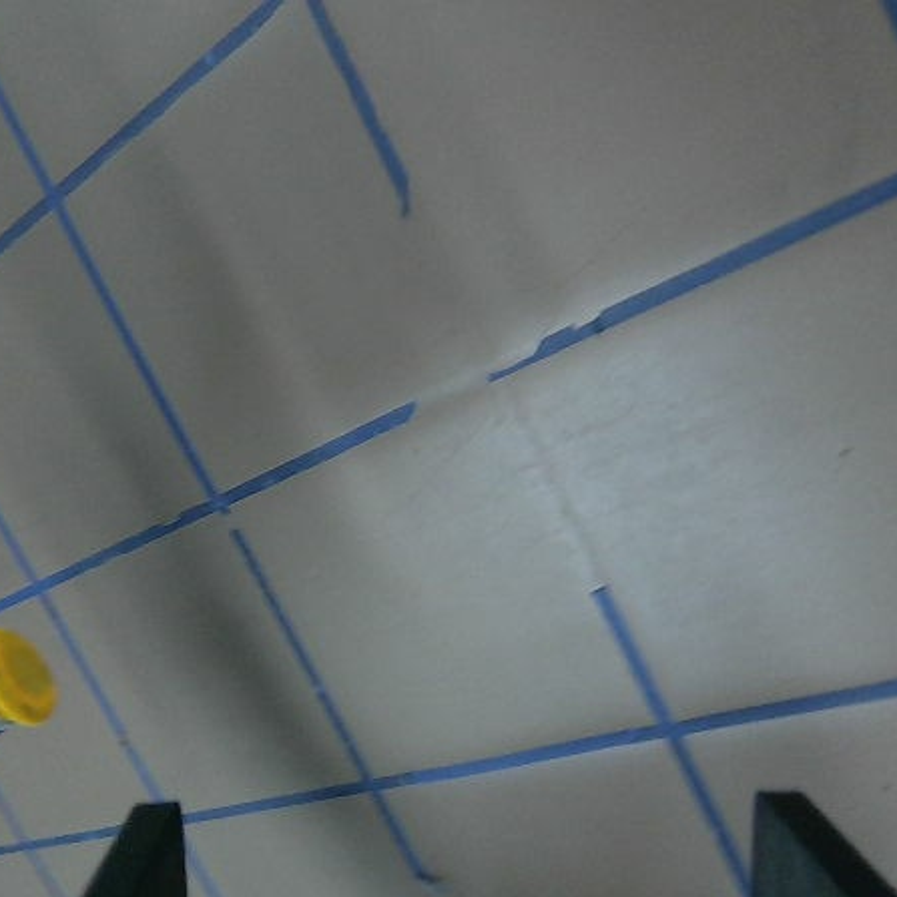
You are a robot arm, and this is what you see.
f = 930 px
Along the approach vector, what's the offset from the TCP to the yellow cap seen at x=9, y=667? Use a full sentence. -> Ignoring sideways offset, the yellow cap seen at x=9, y=667 is ahead of the fingertips along the gripper's pointing direction by 9.8 inches.
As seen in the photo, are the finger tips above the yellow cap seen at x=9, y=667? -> No.
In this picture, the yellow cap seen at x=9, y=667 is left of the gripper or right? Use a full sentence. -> The yellow cap seen at x=9, y=667 is positioned to the gripper's left.
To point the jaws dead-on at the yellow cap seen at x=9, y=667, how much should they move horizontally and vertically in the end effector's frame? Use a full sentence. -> To line the gripper up with the yellow cap seen at x=9, y=667 in its own frame, it should move 7.2 inches to the left and 2.1 inches down.
